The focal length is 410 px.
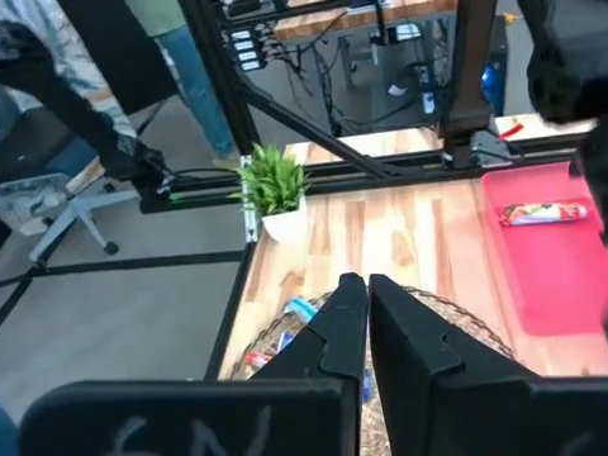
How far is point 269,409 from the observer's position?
34mm

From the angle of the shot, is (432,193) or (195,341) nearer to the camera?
(432,193)

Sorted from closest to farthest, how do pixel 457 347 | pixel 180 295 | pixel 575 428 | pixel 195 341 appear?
pixel 575 428 < pixel 457 347 < pixel 195 341 < pixel 180 295

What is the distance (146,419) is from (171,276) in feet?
6.449

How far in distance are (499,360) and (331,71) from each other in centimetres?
280.1

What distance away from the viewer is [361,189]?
754 mm

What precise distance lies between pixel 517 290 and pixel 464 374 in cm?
53.9

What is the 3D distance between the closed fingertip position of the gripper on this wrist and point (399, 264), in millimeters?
517

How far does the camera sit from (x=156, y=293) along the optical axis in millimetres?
1852

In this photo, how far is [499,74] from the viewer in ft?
5.904

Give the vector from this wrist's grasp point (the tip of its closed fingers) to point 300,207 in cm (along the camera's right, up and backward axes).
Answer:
(-2.2, 5.1, -54.7)

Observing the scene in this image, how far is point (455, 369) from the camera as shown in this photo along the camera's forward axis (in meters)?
0.059

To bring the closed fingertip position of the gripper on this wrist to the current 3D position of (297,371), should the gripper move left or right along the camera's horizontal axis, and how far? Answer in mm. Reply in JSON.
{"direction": "left", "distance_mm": 20}

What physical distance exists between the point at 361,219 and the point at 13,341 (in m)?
1.846

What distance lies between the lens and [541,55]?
0.258 meters

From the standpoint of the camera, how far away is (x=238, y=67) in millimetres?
637

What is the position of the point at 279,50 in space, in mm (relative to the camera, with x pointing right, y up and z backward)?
(-98, 731, -1691)

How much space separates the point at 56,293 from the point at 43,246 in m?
0.336

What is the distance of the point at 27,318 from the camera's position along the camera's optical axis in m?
1.942

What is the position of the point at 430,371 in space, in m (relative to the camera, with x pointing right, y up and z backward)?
(0.019, -0.022, -0.060)

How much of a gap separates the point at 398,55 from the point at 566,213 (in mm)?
2160

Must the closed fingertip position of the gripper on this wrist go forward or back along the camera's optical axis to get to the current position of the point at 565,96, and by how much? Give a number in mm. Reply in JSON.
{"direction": "forward", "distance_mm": 126}

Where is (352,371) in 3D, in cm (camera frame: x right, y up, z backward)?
(0.7, -2.1, -6.0)

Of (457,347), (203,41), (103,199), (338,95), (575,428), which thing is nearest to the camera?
(575,428)

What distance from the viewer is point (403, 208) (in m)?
0.692

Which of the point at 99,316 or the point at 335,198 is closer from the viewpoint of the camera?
the point at 335,198

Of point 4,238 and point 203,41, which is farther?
point 4,238
